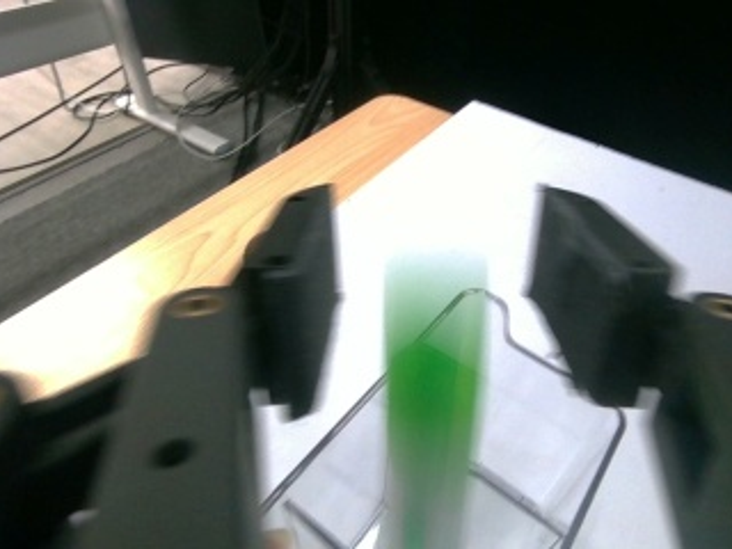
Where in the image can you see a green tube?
(433, 387)

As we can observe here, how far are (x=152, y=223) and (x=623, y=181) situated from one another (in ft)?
3.972

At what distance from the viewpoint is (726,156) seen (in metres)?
0.805

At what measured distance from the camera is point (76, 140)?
5.201 ft

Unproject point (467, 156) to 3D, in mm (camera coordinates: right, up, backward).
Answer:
(84, 97, -403)

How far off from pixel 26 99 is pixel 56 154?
413mm

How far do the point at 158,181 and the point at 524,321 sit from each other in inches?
54.38

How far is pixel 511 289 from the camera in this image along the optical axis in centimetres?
29.7

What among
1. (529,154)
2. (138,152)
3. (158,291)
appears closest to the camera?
(158,291)

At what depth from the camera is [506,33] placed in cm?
97.3

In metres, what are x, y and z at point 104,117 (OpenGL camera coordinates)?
(-0.858, 0.516, -1.695)

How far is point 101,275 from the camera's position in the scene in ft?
1.084

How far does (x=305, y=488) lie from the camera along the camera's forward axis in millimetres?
214

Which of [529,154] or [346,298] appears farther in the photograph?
[529,154]

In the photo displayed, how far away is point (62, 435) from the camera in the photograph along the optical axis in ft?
0.238

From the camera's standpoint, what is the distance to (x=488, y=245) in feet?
1.066

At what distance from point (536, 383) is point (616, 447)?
0.153 feet
